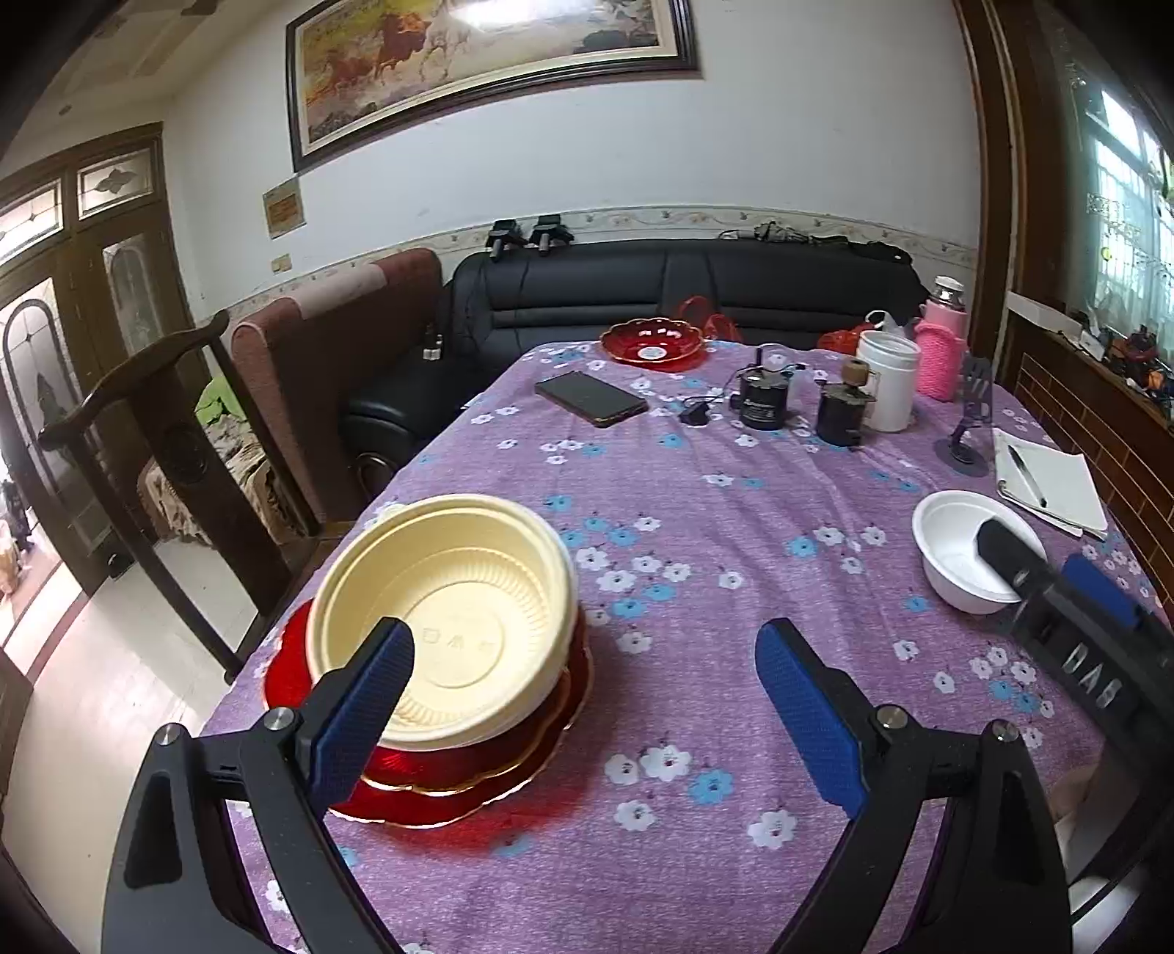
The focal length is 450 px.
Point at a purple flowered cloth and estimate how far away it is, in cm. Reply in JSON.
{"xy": [674, 826], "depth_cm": 18.0}
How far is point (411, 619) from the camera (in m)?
0.254
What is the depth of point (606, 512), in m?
0.388
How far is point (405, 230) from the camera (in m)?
1.645
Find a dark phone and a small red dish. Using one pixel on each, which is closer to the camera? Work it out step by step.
Dark phone: at (585, 395), depth ≈ 57.4 cm
Small red dish: at (646, 343), depth ≈ 71.5 cm
Comparison: 57.4 < 71.5
Closer to the camera: dark phone
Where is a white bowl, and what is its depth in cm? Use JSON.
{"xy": [478, 574], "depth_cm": 26.7}
